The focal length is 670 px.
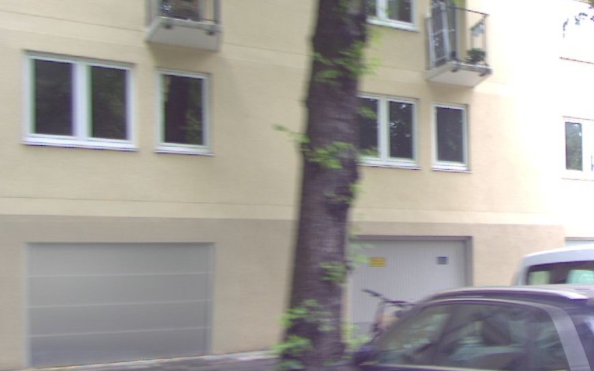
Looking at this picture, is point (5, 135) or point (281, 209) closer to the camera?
point (5, 135)

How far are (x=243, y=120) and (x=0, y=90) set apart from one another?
147 inches

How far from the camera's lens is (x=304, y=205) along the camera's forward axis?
7011 mm

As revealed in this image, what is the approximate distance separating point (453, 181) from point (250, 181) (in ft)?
14.5

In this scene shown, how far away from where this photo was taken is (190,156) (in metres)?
12.5

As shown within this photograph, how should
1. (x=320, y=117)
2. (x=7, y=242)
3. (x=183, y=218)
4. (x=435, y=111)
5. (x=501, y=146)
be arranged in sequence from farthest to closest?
(x=435, y=111)
(x=501, y=146)
(x=183, y=218)
(x=7, y=242)
(x=320, y=117)

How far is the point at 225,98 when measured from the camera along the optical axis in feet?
42.3

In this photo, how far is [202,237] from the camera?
41.2 ft

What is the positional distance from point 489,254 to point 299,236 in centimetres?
854

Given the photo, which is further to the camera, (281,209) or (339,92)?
(281,209)

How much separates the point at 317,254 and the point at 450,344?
3.47 m

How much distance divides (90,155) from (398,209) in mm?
5709

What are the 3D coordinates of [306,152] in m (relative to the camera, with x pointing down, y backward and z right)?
(-0.32, -7.06, 0.11)

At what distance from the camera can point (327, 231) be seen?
22.9 feet

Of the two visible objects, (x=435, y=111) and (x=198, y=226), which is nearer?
(x=198, y=226)

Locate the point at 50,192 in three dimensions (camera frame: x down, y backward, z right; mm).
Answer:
(141, -11797, -3831)

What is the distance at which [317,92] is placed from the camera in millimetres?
7090

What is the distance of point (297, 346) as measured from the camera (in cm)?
679

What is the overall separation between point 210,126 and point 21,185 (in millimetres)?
3102

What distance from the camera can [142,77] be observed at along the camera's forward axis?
40.8 feet

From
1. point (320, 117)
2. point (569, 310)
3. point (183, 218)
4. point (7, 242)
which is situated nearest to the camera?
point (569, 310)

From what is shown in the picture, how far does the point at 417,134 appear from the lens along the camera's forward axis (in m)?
14.1

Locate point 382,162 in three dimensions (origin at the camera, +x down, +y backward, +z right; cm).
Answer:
(-45, -1374, 174)
